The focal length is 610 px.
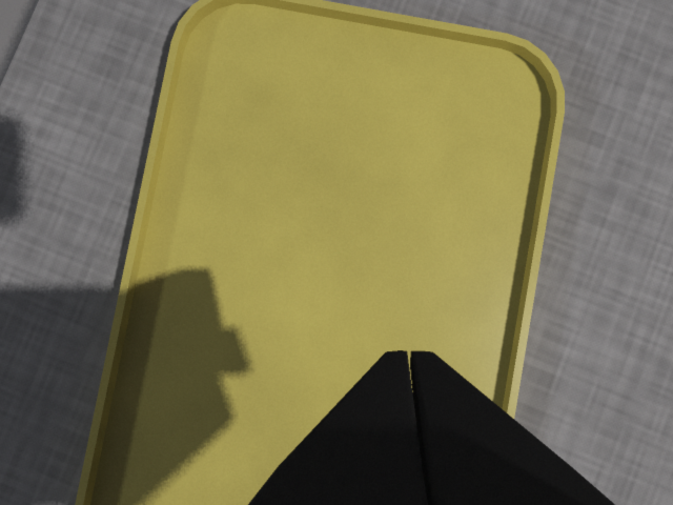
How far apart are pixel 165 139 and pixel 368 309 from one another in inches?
3.91

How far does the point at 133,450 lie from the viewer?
0.225 meters

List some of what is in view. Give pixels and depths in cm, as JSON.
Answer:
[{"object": "tray", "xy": [317, 235], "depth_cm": 22.9}]

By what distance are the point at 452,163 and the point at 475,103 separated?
0.081 ft

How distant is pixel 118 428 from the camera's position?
0.226 m

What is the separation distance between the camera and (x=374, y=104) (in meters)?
0.232

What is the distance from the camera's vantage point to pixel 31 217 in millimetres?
235

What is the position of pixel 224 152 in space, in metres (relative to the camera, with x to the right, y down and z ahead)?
(-0.042, -0.038, 0.232)

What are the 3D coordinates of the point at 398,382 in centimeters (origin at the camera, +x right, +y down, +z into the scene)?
(1.0, 2.2, 10.4)

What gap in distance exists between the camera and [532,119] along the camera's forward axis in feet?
0.756

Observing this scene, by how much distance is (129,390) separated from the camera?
0.744ft

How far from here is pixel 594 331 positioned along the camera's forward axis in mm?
228

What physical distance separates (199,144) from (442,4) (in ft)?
0.354

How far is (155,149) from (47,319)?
2.97 inches

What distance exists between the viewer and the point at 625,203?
231 millimetres
